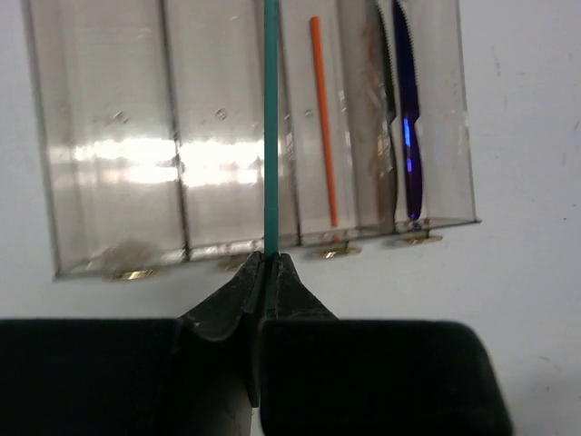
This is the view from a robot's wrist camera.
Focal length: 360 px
As far as I can tell, the spot at pixel <149, 246> is 286 mm from the camera.
From the viewpoint of this photo, the spot at pixel <332, 184> is 328 mm away.
The distance from the camera to the spot at pixel <369, 145> is 337 mm.
The spot at pixel <272, 169> lies at roughly 161 mm from the camera.
From where the picture was taken, the spot at pixel <450, 221> is about 365 mm away.
The spot at pixel <331, 51> appears at a camera distance of 326 mm.
